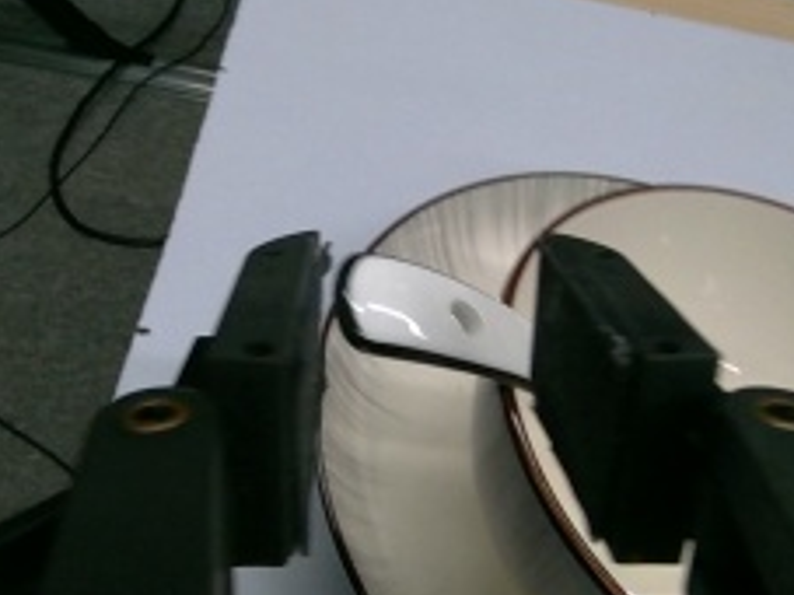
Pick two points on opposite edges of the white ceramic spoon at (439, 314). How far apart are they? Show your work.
True size ~ 1.4 cm
Opposite edges: (428, 362), (448, 276)
Size in the image = sqrt((448 - 428)**2 + (362 - 276)**2) = 88 px
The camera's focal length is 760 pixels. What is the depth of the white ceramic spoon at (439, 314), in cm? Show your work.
Distance = focal length * true size / size in the image = 760 * 1.4 / 88 = 12.1 cm
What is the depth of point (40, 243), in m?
1.05
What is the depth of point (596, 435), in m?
0.08
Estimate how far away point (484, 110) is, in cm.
29.7
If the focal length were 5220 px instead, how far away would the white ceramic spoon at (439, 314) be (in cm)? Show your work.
Distance = focal length * true size / size in the image = 5220 * 1.4 / 88 = 83.0 cm
